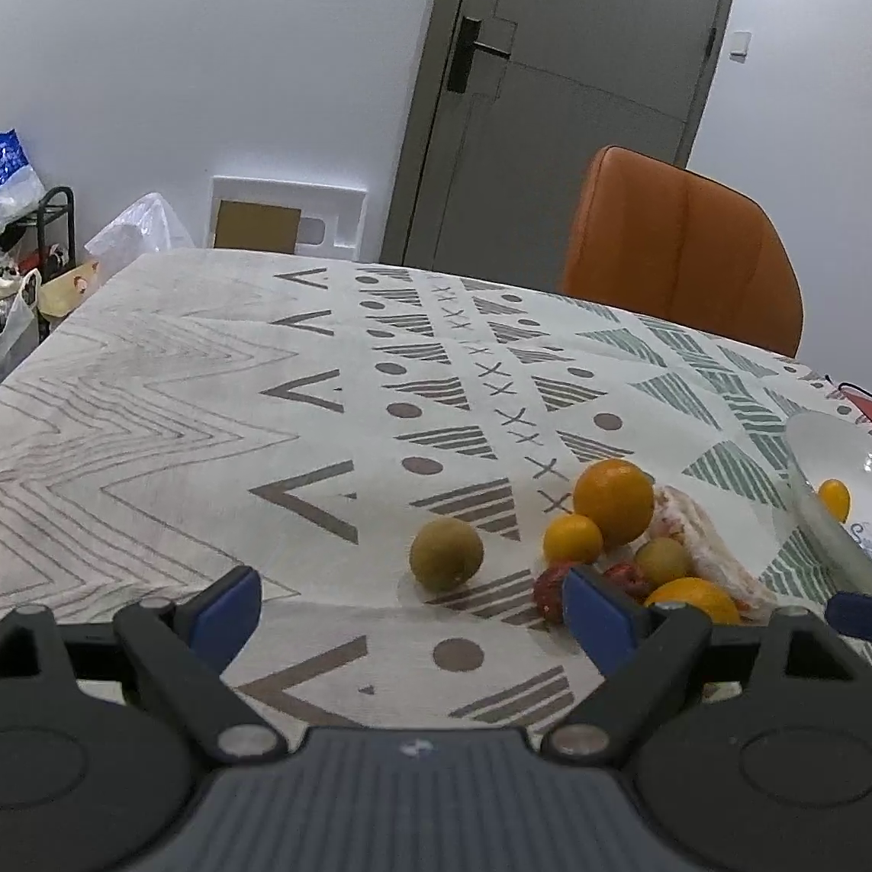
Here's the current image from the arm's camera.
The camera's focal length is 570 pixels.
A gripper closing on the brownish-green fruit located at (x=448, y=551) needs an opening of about 2.8 cm.
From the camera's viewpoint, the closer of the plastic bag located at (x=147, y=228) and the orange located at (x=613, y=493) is the orange.
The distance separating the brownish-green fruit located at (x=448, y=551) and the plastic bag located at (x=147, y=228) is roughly 147.6 cm.
